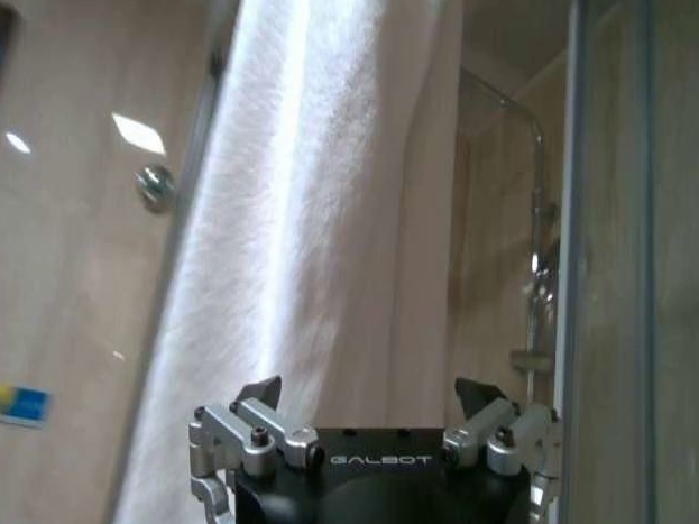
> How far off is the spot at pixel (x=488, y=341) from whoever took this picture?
It's roughly 1018 millimeters from the lens.
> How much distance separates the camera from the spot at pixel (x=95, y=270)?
I'd estimate 928 millimeters.
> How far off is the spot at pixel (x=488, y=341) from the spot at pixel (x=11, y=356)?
Roughly 1188 millimeters.
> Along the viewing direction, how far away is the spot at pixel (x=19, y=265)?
Its depth is about 882 millimeters.
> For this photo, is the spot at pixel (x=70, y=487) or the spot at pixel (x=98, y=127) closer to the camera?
I'd say the spot at pixel (x=70, y=487).
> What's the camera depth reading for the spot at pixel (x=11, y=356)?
848 millimeters from the camera.
